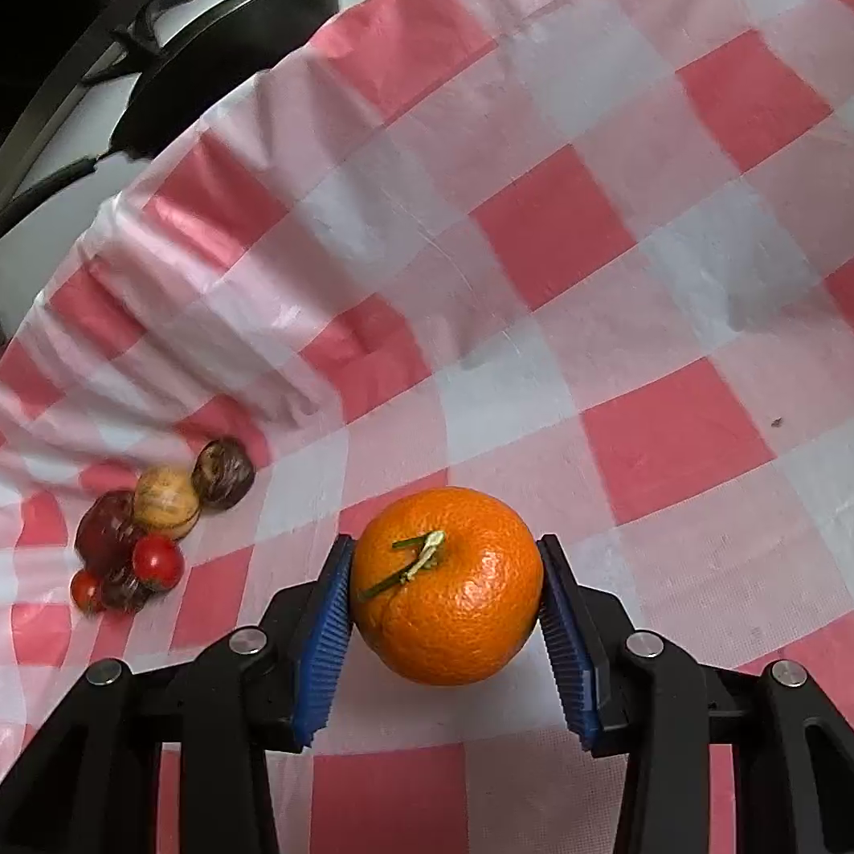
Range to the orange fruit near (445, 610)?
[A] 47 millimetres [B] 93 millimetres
[B]

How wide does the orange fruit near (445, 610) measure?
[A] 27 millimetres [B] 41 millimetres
[B]

